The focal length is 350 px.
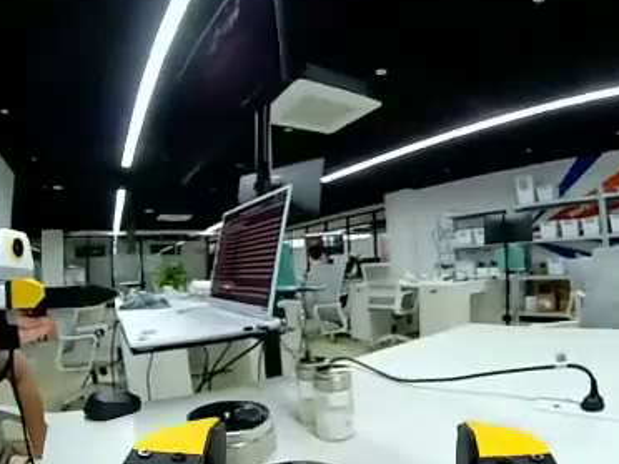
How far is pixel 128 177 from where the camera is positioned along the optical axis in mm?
4666

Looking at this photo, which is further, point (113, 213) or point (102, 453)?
point (113, 213)

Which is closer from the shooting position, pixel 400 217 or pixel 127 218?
pixel 127 218

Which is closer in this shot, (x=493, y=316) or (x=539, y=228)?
(x=493, y=316)

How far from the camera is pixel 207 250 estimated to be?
5.060 m

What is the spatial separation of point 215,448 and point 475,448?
0.074m

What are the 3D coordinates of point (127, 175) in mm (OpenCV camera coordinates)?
(-2692, -881, 4656)

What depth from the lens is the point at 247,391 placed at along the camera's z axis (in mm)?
564

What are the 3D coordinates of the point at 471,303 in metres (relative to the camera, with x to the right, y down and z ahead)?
(1.717, 0.741, 3.391)

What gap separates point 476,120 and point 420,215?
212.8cm

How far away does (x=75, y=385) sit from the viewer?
203.1 centimetres

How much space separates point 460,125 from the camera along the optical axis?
11.924 feet

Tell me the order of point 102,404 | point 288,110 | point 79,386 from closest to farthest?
1. point 102,404
2. point 79,386
3. point 288,110

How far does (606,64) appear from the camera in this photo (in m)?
2.176

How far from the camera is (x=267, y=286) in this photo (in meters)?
0.613

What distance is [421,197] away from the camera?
5362mm

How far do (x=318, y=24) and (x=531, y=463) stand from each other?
2.736 metres

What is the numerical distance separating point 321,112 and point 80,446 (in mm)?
3416

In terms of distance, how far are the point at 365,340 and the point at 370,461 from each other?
12.474 ft

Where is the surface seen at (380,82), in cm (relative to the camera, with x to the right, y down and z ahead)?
(63.9, -144.0, 308.7)

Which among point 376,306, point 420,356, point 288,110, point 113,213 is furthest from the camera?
point 113,213

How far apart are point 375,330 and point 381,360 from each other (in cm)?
331.4

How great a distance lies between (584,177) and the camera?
3.890 m
